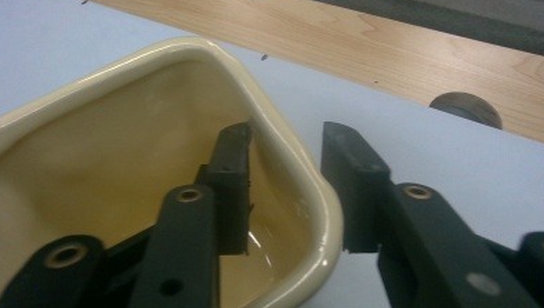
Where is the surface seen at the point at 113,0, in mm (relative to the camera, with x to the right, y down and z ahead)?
(-170, -165, 314)

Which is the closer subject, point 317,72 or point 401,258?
point 401,258

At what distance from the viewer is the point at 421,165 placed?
0.604 ft

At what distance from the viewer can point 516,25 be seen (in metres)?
1.135

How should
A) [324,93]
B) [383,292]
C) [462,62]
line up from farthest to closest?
[462,62] > [324,93] > [383,292]

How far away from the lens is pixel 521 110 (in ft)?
0.727

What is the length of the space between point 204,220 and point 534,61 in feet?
0.980

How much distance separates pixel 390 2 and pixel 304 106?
4.151ft

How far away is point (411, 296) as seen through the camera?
6.6 cm

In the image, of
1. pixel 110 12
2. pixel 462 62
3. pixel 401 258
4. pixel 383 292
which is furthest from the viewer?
pixel 110 12

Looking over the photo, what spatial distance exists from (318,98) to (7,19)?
308mm

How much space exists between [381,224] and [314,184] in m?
0.021

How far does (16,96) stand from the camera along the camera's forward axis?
0.234 m

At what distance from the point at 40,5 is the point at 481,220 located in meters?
0.408

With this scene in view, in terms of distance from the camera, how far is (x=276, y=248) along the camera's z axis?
0.516ft

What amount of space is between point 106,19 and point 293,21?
0.566 ft

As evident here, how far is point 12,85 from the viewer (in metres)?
0.239

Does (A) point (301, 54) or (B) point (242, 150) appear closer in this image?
(B) point (242, 150)

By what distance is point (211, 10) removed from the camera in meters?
0.296

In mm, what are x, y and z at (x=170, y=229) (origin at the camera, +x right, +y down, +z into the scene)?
(-21, 15, 61)

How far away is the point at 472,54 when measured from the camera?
0.818 feet

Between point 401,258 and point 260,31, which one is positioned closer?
point 401,258

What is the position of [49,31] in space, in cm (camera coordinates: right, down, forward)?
(-20.6, -11.3, 26.8)
